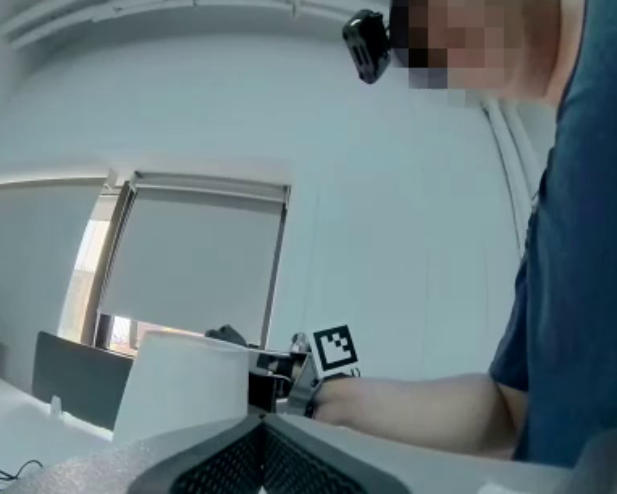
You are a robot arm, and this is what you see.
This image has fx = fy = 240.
closer one? the point at x=146, y=191 / the point at x=336, y=404 -> The point at x=336, y=404
Depth of the point at x=454, y=163 from the viewer? -> 1114 mm
Please identify which of the point at x=386, y=96 and the point at x=446, y=210 is nearest the camera. -> The point at x=446, y=210
From this vantage point, how far off is the point at x=270, y=341? -> 705 mm
